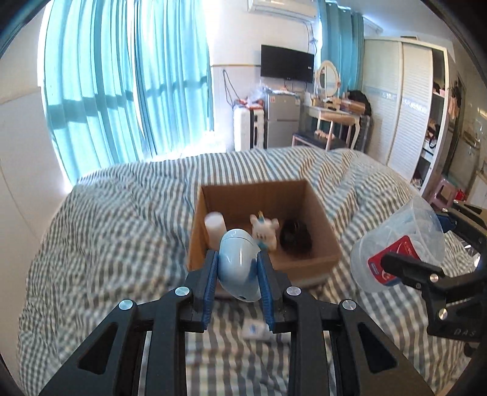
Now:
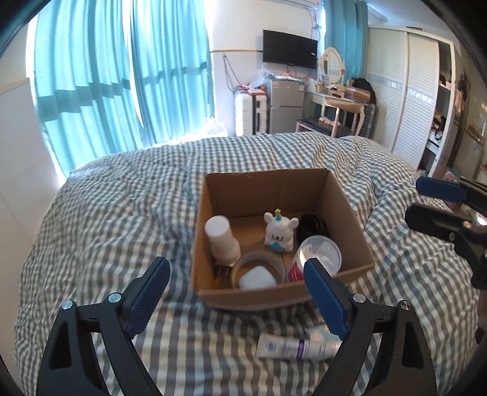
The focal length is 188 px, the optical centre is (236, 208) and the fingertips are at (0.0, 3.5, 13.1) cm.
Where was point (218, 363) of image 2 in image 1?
[208, 337]
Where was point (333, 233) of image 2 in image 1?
[312, 235]
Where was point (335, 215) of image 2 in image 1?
[313, 219]
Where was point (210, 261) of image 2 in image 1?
[204, 251]
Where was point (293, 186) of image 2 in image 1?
[277, 195]
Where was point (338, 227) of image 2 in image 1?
[315, 229]
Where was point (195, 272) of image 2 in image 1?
[190, 261]
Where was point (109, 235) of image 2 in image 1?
[119, 234]
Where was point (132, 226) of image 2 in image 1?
[138, 227]
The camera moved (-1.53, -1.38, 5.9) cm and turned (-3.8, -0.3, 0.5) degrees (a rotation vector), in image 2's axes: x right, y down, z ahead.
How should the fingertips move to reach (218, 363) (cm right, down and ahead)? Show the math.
Same point in image 1: (208, 337)
Lens distortion: too large to triangulate
Depth by eye ≈ 15.5 cm
Right of the camera ≈ -1.9 cm
Down from the camera ≈ 17.1 cm
Offset = (right, down, depth) - fingertips = (-1.9, 17.1, 15.5) - (0.0, 3.5, 13.1) = (-1.9, 13.6, 2.4) cm
Between the fingers? no
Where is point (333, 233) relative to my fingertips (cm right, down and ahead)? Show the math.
Same point in image 1: (312, 235)
Lens distortion: too large to triangulate
Depth by eye ≈ 28.7 cm
Right of the camera ≈ 16.5 cm
Down from the camera ≈ 4.3 cm
Offset = (right, down, depth) - fingertips = (16.5, 4.3, 28.7) - (0.0, 3.5, 13.1) = (16.5, 0.8, 15.6) cm
Between the fingers? no
